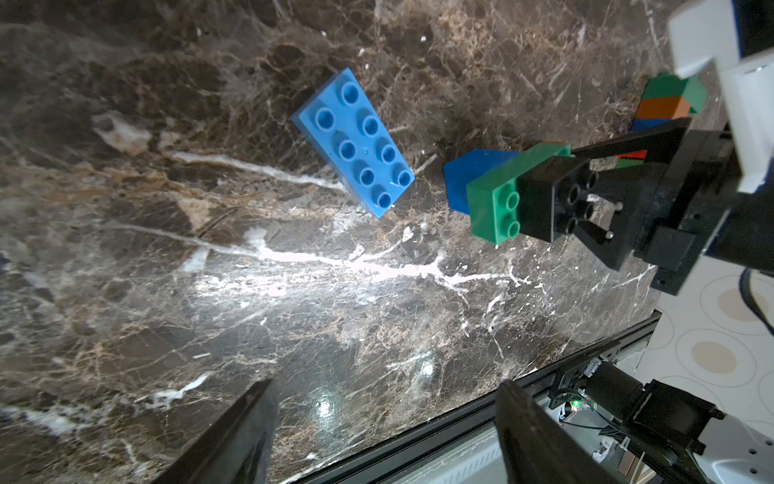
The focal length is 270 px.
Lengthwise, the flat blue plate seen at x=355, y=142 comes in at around 6 cm.
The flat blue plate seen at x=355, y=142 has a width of 3 cm.
